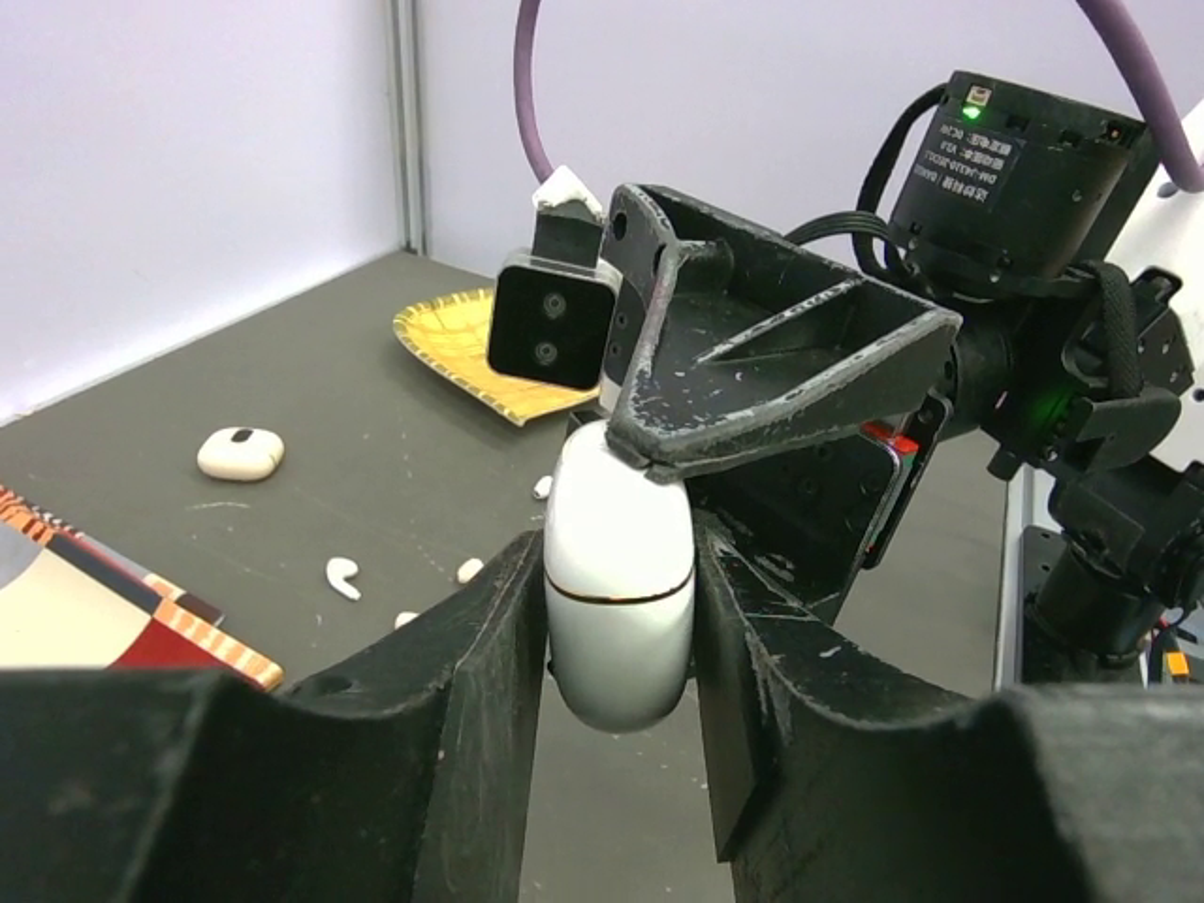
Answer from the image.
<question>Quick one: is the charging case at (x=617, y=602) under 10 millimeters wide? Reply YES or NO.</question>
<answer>NO</answer>
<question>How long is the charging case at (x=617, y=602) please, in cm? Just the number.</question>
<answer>4.3</answer>
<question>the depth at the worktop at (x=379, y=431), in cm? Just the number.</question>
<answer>59.0</answer>
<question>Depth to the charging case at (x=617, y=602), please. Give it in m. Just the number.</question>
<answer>0.106</answer>
